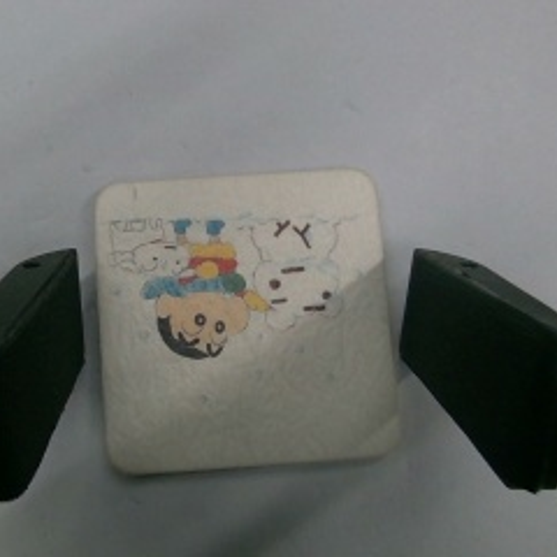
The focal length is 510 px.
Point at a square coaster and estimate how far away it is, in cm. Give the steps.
Position in the image: (249, 372)
Edges: (235, 176), (255, 465)
Apparent size = √((255 - 235)² + (465 - 176)²) = 290 px
Physical size ≈ 5.9 cm
Depth = focal length · physical size / apparent size = 510 · 5.9 / 290 = 10.4 cm
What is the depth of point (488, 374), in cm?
7.0
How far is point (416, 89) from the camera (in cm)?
11.1
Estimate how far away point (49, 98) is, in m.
0.110
